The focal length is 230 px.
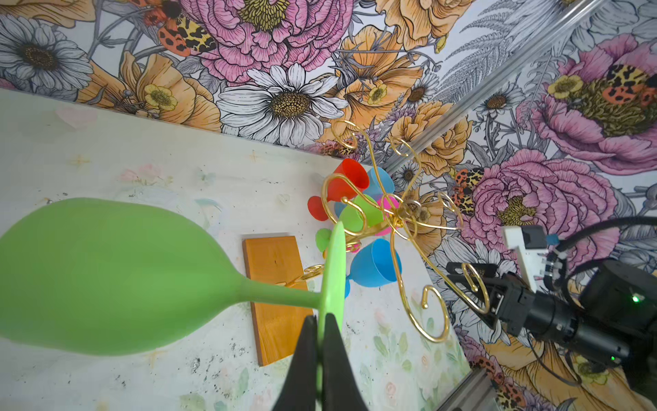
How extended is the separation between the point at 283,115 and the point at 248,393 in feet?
1.856

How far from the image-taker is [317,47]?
0.505m

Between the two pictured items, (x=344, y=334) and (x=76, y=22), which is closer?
(x=76, y=22)

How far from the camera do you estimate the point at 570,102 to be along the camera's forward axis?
2.011 feet

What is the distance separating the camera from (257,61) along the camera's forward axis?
0.491m

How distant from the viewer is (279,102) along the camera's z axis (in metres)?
0.593

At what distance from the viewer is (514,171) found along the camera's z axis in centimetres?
69.8

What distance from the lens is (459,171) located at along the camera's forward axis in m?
0.820

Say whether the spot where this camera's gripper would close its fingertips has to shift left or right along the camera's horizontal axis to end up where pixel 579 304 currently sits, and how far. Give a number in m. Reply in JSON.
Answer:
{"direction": "right", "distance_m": 0.363}

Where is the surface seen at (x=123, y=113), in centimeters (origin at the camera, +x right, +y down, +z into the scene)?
(-40.5, -16.1, 47.6)

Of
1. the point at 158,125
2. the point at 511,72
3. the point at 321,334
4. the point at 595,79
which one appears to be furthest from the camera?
the point at 511,72

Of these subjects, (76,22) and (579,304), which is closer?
(579,304)

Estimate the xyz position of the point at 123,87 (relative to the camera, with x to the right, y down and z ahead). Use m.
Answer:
(-0.389, -0.205, 0.457)

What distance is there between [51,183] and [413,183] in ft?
3.282

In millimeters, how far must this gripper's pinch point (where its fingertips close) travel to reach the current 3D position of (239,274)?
42

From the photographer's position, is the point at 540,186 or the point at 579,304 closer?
the point at 579,304

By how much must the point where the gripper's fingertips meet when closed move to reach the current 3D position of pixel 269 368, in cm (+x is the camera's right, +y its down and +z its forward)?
(-8.8, 22.8, 31.0)

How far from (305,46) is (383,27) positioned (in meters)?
0.180

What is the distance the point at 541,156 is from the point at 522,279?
19.69 inches

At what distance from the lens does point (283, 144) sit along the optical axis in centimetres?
73.1

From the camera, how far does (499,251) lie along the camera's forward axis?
0.720 meters

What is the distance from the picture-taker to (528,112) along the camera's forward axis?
2.224ft

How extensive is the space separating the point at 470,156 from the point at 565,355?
563 millimetres

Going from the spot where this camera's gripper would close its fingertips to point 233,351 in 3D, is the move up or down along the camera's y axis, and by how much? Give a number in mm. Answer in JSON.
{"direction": "down", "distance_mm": 189}

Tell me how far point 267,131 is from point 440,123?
2.078ft

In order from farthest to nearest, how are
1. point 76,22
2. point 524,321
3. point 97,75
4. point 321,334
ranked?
1. point 97,75
2. point 76,22
3. point 524,321
4. point 321,334

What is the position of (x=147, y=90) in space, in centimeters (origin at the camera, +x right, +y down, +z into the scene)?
(-35.7, -20.7, 47.7)
